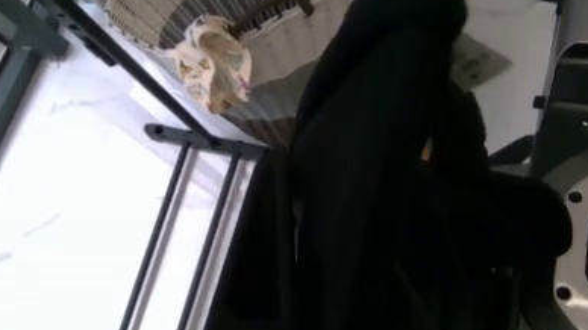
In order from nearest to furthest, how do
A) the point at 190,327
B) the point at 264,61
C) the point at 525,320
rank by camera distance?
the point at 525,320, the point at 264,61, the point at 190,327

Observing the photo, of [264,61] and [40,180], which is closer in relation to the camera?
[264,61]

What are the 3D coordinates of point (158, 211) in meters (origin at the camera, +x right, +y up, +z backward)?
(-0.338, -0.115, -1.184)

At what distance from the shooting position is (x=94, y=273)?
116.0 centimetres

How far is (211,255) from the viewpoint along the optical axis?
1.117m

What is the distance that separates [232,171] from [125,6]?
469mm

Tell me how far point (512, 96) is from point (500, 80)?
0.148 feet

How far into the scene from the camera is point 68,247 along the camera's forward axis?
1.195m

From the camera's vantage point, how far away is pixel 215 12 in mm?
1052

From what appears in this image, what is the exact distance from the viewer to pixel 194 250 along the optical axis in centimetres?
113.8

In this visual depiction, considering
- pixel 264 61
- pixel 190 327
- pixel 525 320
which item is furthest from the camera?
pixel 190 327

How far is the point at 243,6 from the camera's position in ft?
3.601

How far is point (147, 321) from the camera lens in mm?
1097

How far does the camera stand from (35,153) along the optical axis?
51.46 inches

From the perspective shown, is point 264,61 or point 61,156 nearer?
point 264,61

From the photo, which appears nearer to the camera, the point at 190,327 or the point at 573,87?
the point at 573,87

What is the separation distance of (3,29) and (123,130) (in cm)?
45.8

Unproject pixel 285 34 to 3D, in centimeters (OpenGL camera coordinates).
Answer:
(-1.6, 20.2, -76.9)

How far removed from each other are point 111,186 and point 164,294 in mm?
322

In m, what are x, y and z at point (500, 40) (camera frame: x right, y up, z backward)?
(0.474, 0.289, -1.187)

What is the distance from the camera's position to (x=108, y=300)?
1131mm

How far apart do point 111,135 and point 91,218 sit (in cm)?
23.0

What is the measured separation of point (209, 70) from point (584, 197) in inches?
21.10
